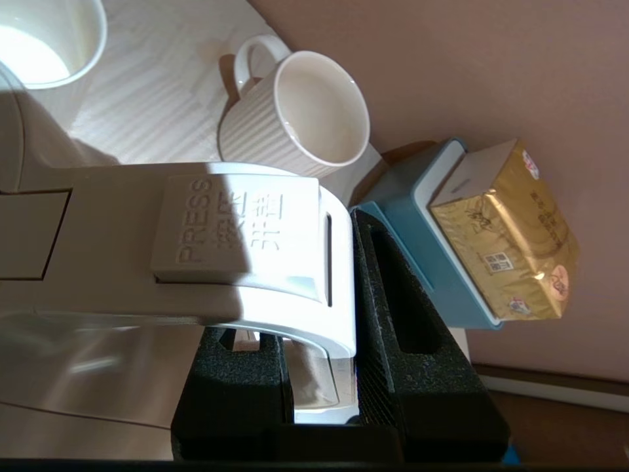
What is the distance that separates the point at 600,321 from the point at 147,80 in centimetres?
60.5

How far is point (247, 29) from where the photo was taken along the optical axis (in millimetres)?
413

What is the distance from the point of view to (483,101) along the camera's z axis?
1.306 feet

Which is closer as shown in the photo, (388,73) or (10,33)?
(10,33)

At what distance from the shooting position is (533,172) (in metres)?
0.39

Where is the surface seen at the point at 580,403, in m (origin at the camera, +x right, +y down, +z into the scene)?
(0.459, 0.290, 0.761)

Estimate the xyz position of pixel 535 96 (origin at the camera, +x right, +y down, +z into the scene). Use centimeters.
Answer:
(18.6, -11.8, 37.2)

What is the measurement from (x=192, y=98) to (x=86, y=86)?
12.7 centimetres

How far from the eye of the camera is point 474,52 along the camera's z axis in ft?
1.20

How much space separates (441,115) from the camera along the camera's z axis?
1.402 ft

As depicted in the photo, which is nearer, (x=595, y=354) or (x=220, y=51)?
(x=220, y=51)

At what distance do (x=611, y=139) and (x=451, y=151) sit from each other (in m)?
0.13

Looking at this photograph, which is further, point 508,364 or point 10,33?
point 508,364

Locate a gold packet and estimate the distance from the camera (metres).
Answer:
(502, 230), 0.360 metres

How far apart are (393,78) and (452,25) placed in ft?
0.25

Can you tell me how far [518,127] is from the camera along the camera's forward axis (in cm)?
40.3

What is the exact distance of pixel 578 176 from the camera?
414 millimetres

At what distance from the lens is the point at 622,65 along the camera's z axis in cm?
32.5
